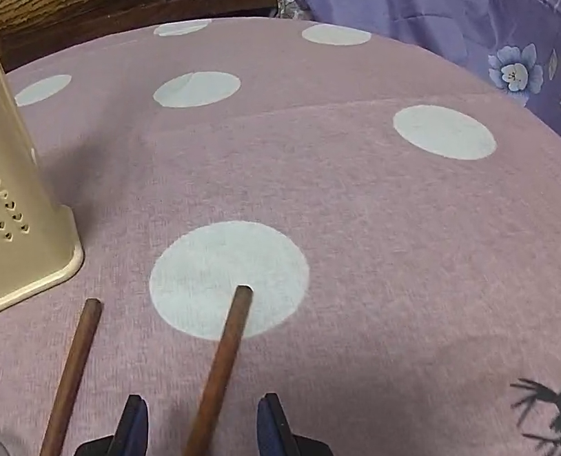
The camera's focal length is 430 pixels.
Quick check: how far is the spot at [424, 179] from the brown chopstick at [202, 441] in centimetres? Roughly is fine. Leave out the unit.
18

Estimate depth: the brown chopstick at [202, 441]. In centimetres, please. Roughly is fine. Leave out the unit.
13

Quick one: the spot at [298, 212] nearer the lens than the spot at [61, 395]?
no

